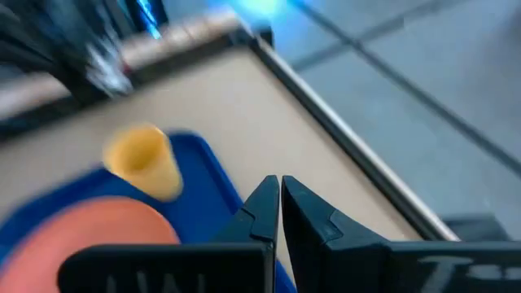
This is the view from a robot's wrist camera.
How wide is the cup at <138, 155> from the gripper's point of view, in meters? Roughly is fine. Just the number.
0.11
